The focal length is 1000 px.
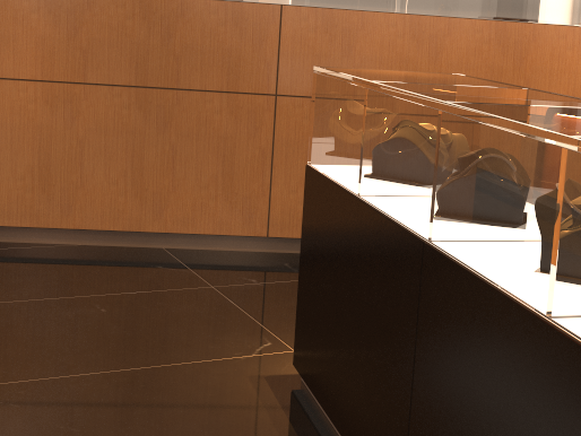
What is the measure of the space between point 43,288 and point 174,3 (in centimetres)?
172

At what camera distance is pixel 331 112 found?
351 cm

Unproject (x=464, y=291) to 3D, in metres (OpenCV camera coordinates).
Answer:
(0.41, 0.18, 2.39)

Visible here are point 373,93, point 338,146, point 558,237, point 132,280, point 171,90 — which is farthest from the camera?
point 171,90

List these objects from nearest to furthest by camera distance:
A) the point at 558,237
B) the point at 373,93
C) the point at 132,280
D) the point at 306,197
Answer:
the point at 558,237 → the point at 373,93 → the point at 306,197 → the point at 132,280

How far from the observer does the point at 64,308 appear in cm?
472

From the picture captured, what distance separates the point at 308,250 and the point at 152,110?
2.22 meters

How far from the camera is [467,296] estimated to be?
2370 millimetres

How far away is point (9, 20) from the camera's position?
5555 mm

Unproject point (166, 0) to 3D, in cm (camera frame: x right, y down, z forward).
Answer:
(-69, -121, 557)

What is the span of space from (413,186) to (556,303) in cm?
83

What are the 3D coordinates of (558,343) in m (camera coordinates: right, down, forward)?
(0.52, 0.25, 1.95)

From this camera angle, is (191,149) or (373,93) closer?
(373,93)

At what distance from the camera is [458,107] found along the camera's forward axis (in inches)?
95.8

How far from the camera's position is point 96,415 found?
11.7 ft

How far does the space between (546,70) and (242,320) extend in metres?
2.43

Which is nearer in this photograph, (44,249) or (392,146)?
(392,146)

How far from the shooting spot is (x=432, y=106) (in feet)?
8.53

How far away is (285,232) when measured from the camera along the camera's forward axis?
19.3 ft

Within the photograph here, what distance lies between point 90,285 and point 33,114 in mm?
1152

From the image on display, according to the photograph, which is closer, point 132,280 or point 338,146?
point 338,146

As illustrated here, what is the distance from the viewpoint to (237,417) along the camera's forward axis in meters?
3.61

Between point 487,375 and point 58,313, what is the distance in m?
2.81
